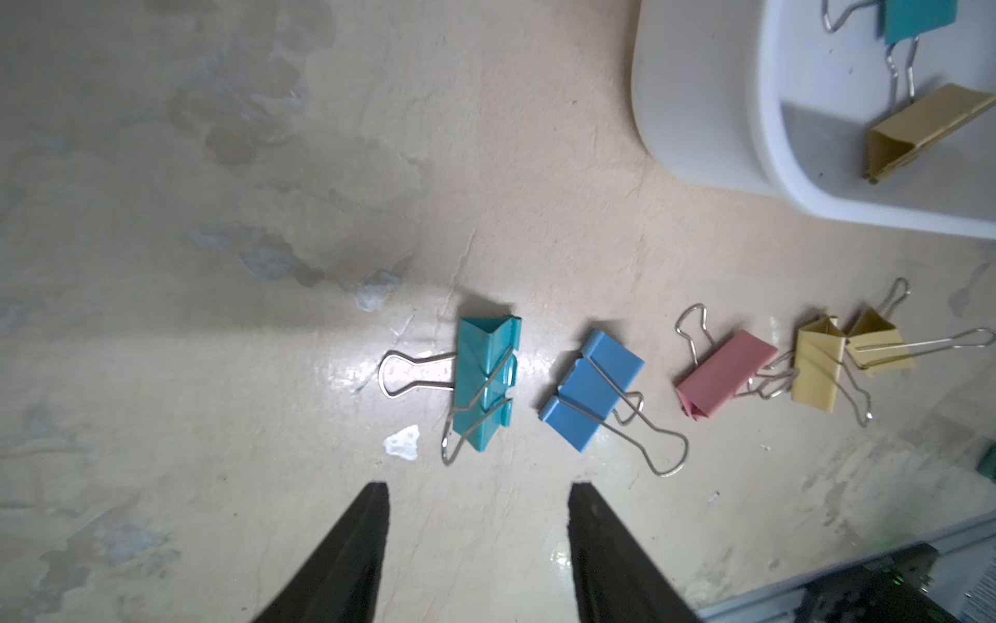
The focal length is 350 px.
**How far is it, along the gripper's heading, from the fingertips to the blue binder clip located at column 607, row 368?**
6.9cm

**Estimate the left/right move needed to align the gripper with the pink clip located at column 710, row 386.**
12.4cm right

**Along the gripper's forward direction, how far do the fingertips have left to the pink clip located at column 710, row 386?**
8.6cm

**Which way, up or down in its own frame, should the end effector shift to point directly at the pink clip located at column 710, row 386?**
down

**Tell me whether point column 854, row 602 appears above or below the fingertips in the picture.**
below

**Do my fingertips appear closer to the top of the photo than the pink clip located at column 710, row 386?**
no

